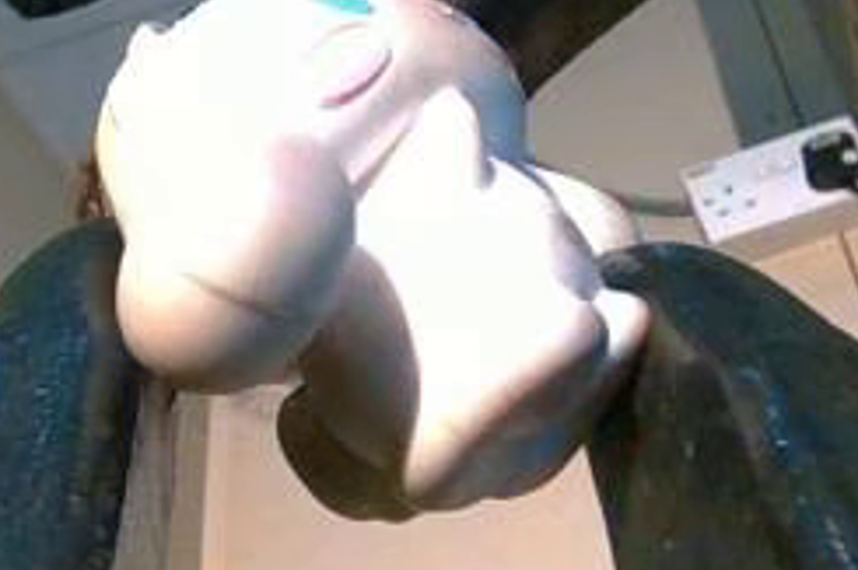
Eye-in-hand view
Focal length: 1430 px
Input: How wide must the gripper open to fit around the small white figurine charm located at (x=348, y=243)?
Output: It's about 3.7 cm across.
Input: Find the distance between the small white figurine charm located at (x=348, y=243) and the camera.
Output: 8.3 cm, roughly.
